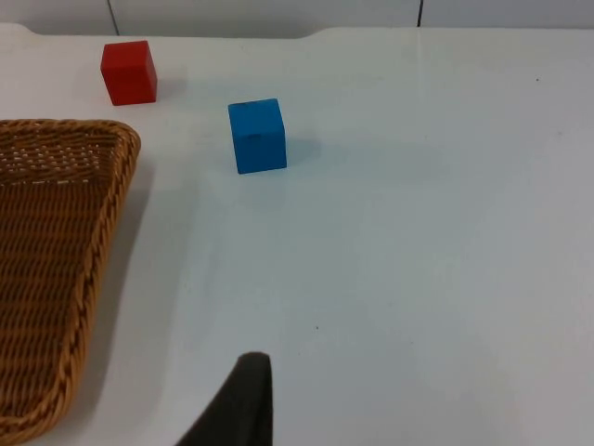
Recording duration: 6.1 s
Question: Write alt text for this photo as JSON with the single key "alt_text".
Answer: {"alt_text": "A red block, a blue block and a brown woven basket on a pale tabletop, with a dark gripper tip at the bottom edge."}

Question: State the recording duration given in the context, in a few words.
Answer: 6.1 s

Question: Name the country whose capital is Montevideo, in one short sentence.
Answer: Montevideo is the capital of Uruguay.

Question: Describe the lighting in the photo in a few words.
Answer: Bright and fairly even

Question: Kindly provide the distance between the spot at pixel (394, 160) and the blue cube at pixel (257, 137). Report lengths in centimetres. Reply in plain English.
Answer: Around 14.4 cm.

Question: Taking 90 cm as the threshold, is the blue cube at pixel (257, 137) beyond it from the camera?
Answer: No

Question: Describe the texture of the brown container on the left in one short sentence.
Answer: It has a woven, wicker-like texture.

